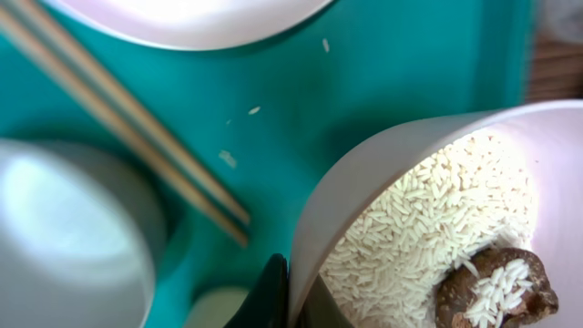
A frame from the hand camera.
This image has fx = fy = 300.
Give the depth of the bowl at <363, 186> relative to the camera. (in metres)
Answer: Around 0.074 m.
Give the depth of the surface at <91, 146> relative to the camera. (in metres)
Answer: Around 0.158 m.
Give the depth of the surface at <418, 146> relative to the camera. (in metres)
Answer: Around 0.069 m.
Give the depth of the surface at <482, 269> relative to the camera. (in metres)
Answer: Around 0.121 m.
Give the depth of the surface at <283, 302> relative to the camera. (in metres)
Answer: Around 0.070 m.
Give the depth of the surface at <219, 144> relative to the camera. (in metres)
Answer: Around 0.162 m.
